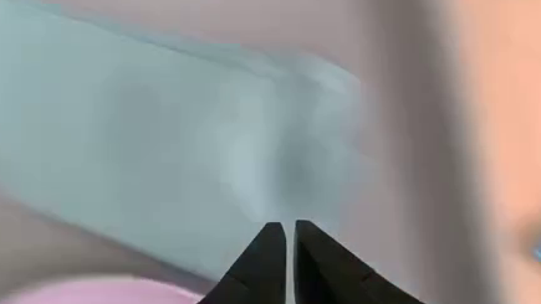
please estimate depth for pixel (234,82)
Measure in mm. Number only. 225
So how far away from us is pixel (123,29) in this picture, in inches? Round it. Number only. 9
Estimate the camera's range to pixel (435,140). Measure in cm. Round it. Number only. 22
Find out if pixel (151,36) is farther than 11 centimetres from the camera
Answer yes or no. yes
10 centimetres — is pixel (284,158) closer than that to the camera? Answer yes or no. no
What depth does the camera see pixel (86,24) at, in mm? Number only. 228
